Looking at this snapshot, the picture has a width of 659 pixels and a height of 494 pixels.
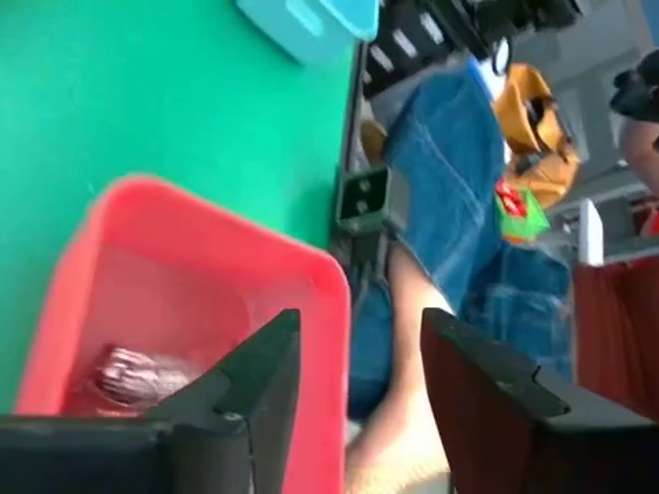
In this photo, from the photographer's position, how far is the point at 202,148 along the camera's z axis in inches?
10.30

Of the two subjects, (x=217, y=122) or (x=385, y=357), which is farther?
(x=385, y=357)

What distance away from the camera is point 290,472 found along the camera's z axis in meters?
0.207

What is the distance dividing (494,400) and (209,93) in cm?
25.9

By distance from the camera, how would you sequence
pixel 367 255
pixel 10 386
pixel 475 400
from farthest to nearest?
1. pixel 367 255
2. pixel 10 386
3. pixel 475 400

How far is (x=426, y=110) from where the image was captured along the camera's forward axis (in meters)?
0.495

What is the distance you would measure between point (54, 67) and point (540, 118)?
1152mm

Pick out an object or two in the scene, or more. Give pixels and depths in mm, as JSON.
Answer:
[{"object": "brown-pink candy", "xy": [136, 373], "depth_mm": 197}]

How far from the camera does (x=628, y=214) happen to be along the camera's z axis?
6.502 feet

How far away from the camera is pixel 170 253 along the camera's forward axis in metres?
0.210

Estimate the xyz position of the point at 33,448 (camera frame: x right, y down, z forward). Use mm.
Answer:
(-25, 17, 35)

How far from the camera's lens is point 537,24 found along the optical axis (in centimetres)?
62.6

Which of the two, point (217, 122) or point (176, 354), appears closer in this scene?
point (176, 354)

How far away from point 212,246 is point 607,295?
25.29 inches

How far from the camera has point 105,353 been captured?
193 millimetres

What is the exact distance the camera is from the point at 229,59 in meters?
0.295

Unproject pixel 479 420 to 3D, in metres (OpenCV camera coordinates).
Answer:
(0.025, 0.029, 0.074)

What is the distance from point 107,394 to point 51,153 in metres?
0.112
